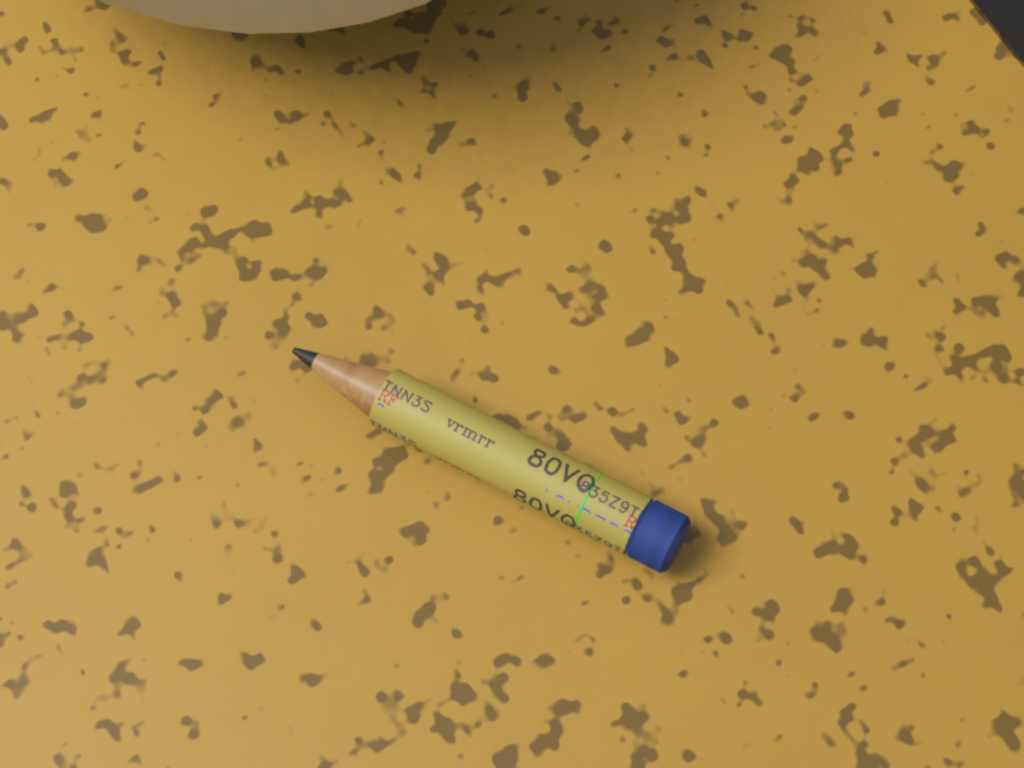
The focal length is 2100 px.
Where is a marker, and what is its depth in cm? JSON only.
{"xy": [509, 460], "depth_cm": 46.4}
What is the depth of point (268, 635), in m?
0.461
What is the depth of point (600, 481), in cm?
46.2
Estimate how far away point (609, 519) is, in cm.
45.9
